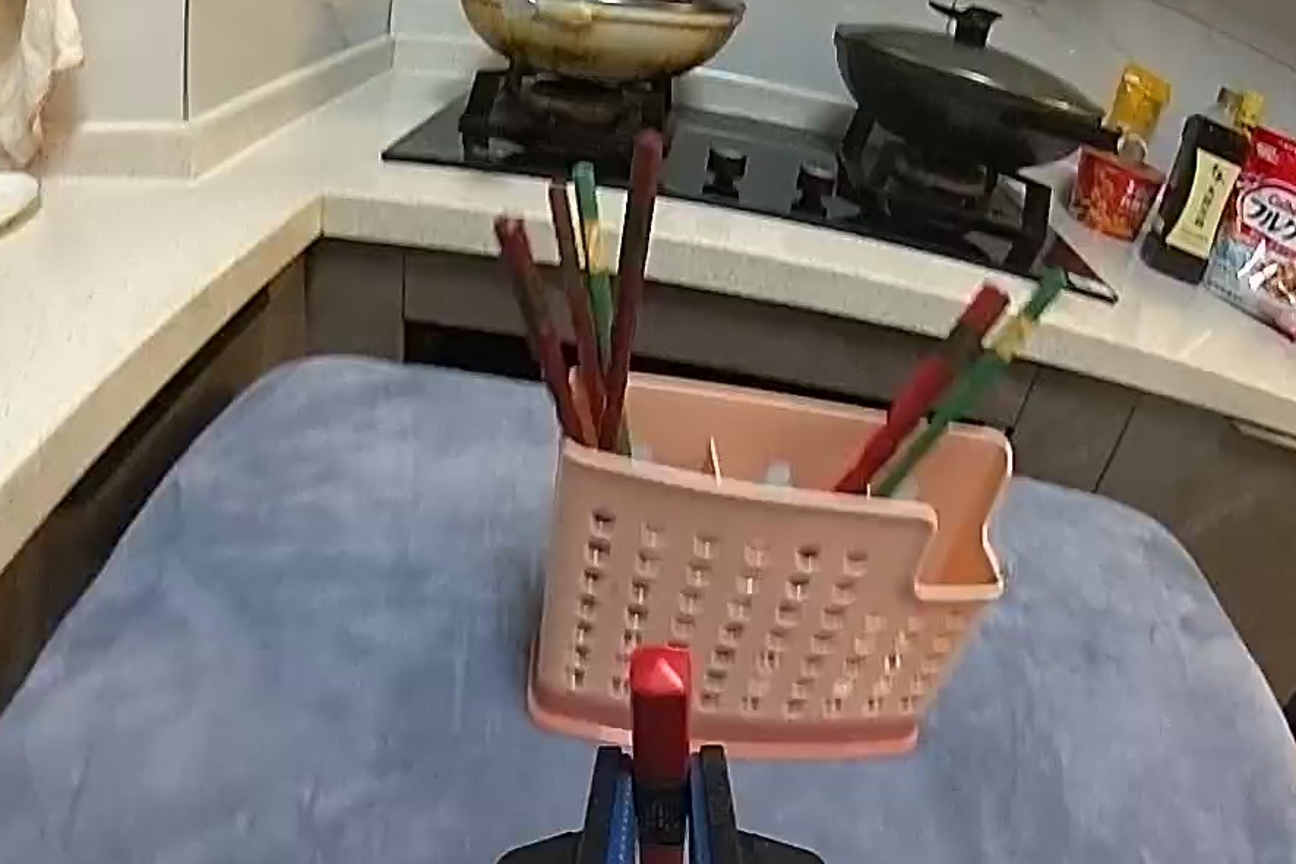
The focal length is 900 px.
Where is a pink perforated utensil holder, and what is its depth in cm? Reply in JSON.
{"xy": [822, 613], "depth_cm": 34.7}
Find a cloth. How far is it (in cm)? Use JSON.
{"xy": [271, 759], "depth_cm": 34.3}
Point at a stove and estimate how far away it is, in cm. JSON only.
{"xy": [856, 177], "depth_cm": 96.7}
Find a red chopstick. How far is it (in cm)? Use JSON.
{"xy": [506, 224], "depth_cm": 23.3}
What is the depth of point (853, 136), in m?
1.048
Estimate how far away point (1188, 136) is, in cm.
91.3
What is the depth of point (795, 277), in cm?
73.7
